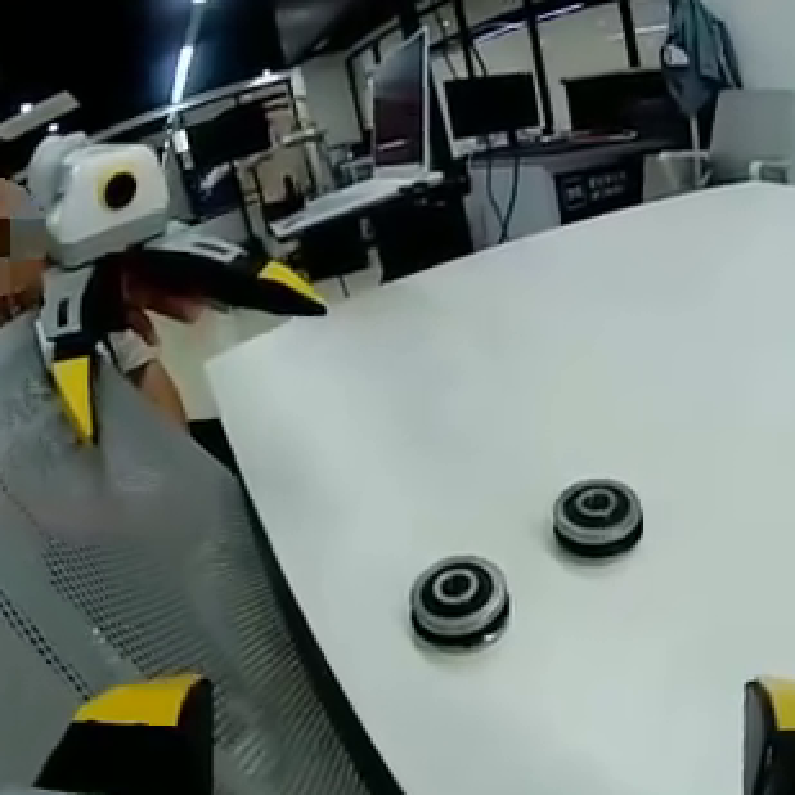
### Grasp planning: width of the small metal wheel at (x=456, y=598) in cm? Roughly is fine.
4 cm

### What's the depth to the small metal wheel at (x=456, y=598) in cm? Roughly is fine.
22 cm

